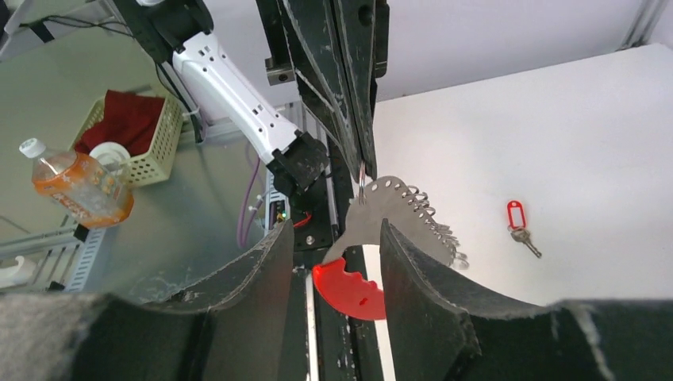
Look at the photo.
(1) how far away is the red tag located at (517,217) from the bottle located at (74,186)
Tell me briefly.
Solution: 0.733 metres
(2) How wide is the bottle where the fingers would close on it? Answer in a sentence.
Solution: My estimate is 0.104 metres.
(3) Could you figure out which of the red tag and the basket is farther away? Answer in a sentence.
Solution: My answer is the basket.
